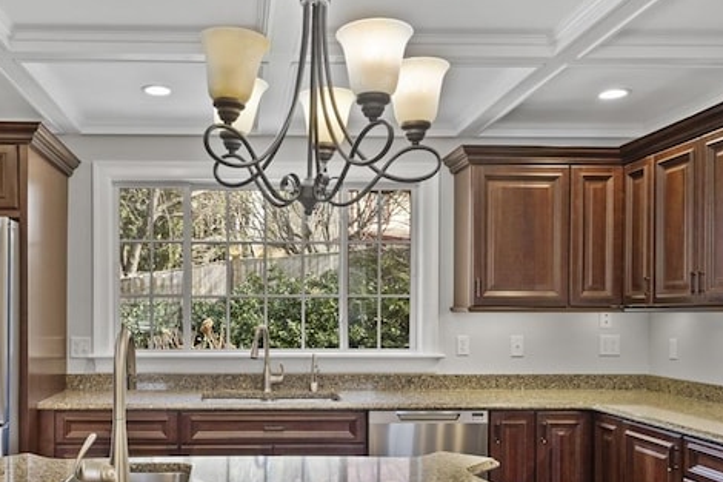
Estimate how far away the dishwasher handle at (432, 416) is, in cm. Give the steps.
Edges: (396, 416), (460, 416)
Real size ≈ 32.3 cm
Apparent size = 460 - 396 = 64 px
Focal length ≈ 710 px
Distance from the camera = focal length * real size / apparent size = 710 * 32.3 / 64 = 358.3 cm
